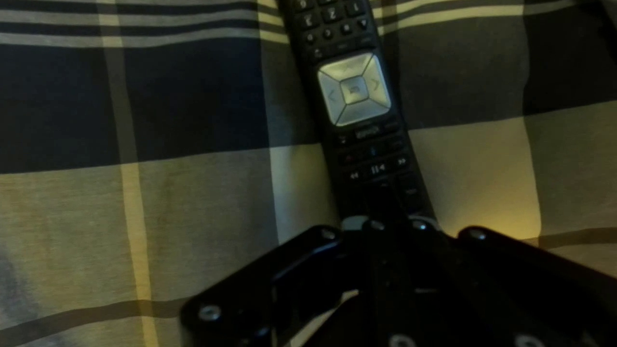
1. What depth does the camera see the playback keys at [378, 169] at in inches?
around 7.5 inches
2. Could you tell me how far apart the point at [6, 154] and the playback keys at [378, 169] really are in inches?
around 7.4 inches
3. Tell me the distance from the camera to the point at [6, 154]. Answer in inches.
around 6.9 inches
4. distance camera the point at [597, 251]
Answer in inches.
around 8.3 inches
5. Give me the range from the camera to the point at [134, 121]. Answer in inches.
around 7.4 inches
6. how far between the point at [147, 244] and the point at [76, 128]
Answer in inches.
around 2.8 inches
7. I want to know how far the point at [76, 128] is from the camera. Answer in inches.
around 7.2 inches
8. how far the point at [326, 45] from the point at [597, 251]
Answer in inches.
around 7.9 inches
